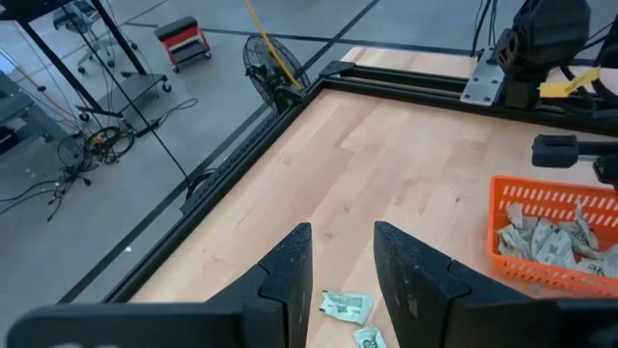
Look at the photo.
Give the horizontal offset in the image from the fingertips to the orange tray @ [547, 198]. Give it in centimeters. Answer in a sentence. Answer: With respect to the gripper tips, the lateral displacement of the orange tray @ [547, 198] is 26.3 cm right.
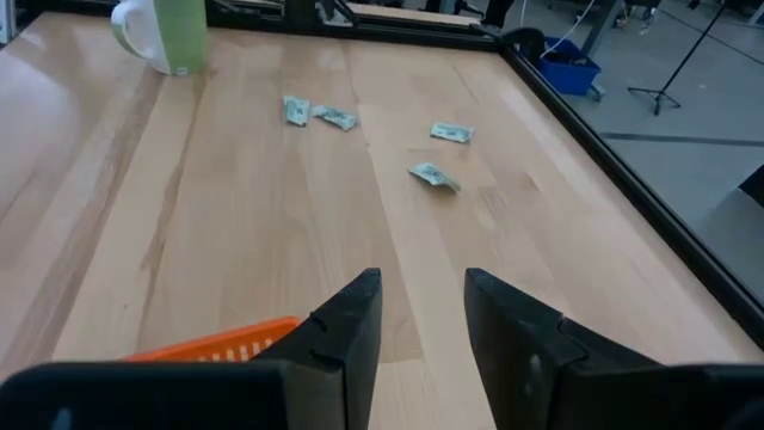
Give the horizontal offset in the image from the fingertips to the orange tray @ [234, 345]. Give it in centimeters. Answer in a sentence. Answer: With respect to the gripper tips, the lateral displacement of the orange tray @ [234, 345] is 9.1 cm left.
